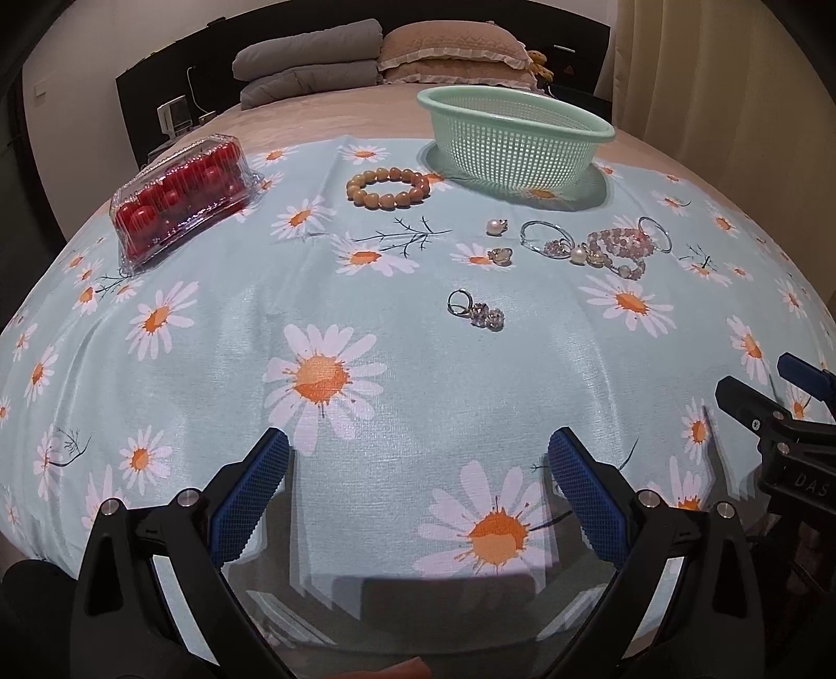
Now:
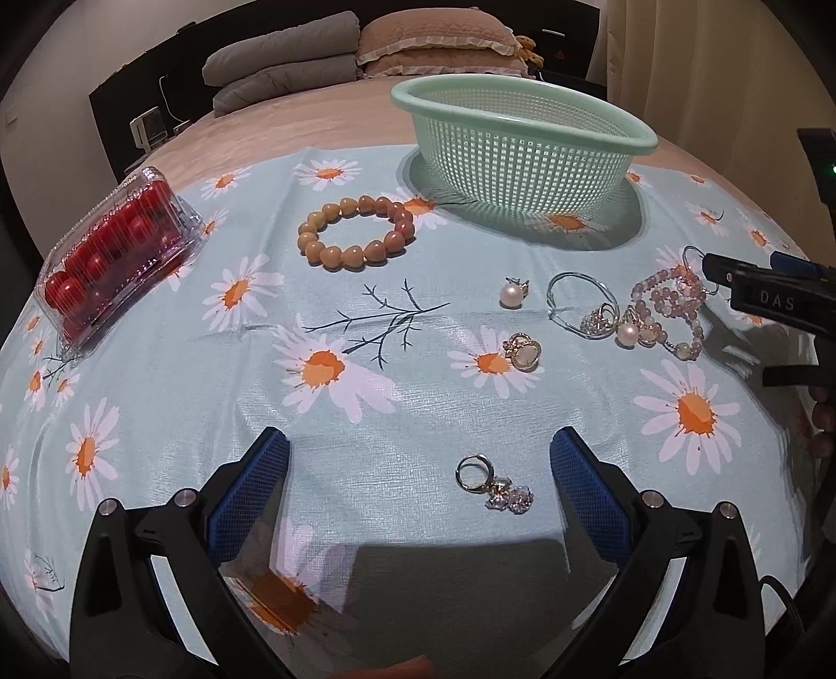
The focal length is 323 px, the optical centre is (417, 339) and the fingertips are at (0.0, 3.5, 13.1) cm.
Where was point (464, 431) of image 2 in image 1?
[458, 284]
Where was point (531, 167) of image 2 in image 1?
[518, 151]
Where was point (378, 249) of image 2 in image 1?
[404, 197]
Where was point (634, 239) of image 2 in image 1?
[595, 208]
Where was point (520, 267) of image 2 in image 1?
[503, 216]
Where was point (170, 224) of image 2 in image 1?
[235, 178]
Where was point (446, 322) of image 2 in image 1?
[449, 239]
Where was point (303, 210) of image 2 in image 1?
[348, 174]
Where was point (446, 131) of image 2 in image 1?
[456, 125]
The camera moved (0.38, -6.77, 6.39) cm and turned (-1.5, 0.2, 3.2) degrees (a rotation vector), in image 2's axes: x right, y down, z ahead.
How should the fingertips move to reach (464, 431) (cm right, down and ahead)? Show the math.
In image 1: (458, 284)
Lens distortion: small
Corrected for the turn = (458, 284) rotated by (1.5, -0.2, -3.2) degrees = (454, 273)
Shift in y = 273 − 431 = -158 px
Pixels from centre = 273 − 339 = -66 px
Depth = (focal length × move down − pixels from centre × move ahead) ÷ shift = (323 × (-6.77) − (-66) × 6.39) ÷ (-158) = (-2186.71 − (-421.74)) ÷ (-158) = -1764.97 ÷ (-158) = 11.2 cm
Right of the camera = (x − centre x) × depth ÷ focal length = (464 − 417) × 11.2 ÷ 323 = 1.6 cm
Down from the camera = (y − centre y) × depth ÷ focal length = (431 − 339) × 11.2 ÷ 323 = 3.2 cm
From the fingertips = (right, down, depth) − fingertips = (1.6, 3.2, 11.2) − (0.0, 3.5, 13.1) = (1.6, -0.3, -1.9) cm
If I closed now, would that point be between the fingertips? yes
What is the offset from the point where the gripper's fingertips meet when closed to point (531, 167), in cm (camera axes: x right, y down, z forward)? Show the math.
In image 1: (518, 151)
Lens distortion: too large to triangulate
Depth by eye ≈ 15.6 cm
Right of the camera ≈ 6.5 cm
Down from the camera ≈ -9.8 cm
From the fingertips = (right, down, depth) − fingertips = (6.5, -9.8, 15.6) − (0.0, 3.5, 13.1) = (6.5, -13.3, 2.5) cm
If I closed now, would that point be between the fingertips? no
